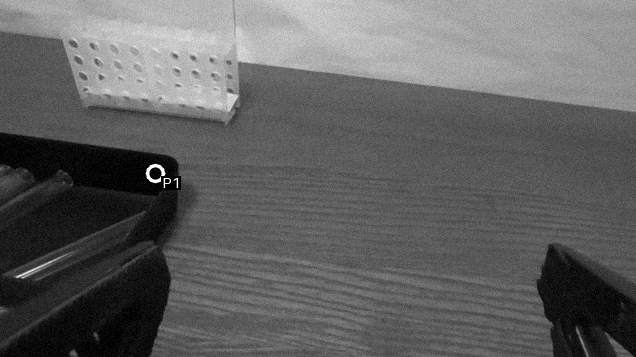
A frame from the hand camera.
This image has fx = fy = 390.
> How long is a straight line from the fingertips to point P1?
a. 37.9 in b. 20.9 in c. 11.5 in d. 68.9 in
c
